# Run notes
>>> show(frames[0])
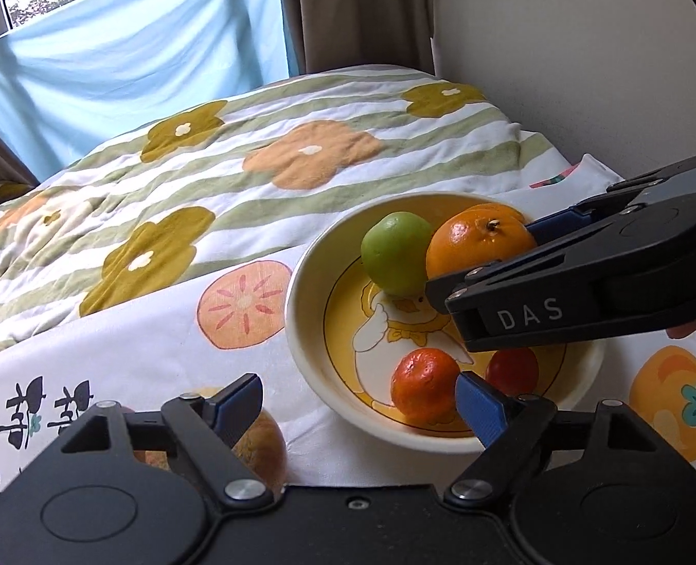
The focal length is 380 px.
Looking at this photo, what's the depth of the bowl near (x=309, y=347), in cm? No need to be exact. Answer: 22 cm.
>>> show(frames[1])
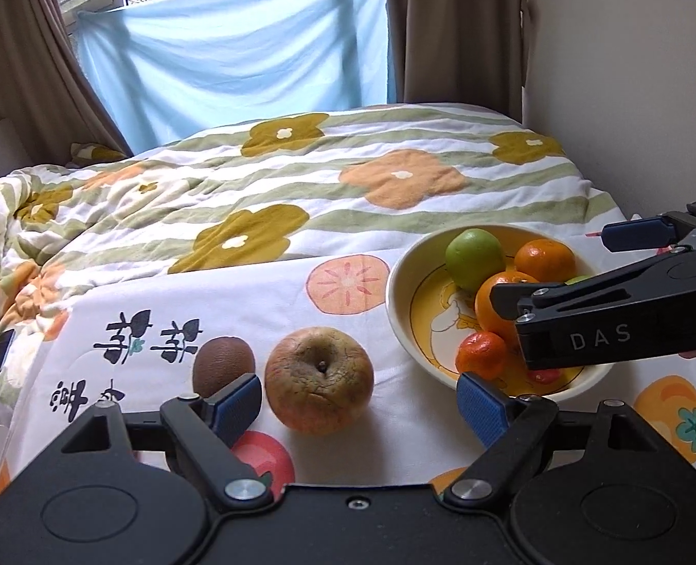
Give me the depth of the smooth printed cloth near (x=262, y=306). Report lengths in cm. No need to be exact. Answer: 35 cm.
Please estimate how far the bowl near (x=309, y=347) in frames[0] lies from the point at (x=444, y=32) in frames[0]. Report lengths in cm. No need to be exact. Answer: 131 cm.
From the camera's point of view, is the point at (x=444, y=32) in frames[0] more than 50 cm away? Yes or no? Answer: Yes.
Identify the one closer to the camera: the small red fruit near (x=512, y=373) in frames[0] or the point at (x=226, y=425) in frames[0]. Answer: The point at (x=226, y=425) in frames[0].
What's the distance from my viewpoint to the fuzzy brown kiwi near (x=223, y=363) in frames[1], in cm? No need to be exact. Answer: 26 cm.
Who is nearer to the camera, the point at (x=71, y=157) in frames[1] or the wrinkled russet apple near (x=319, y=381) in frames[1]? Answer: The wrinkled russet apple near (x=319, y=381) in frames[1].
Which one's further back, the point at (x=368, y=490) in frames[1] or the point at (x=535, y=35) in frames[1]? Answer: The point at (x=535, y=35) in frames[1].
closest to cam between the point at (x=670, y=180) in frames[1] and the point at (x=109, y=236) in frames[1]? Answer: The point at (x=670, y=180) in frames[1].
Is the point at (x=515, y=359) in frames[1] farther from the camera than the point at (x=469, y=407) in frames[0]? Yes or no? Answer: Yes.
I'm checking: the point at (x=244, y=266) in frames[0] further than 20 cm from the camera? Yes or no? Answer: Yes.
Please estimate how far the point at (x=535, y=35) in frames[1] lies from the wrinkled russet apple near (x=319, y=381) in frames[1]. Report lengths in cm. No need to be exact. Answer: 142 cm.
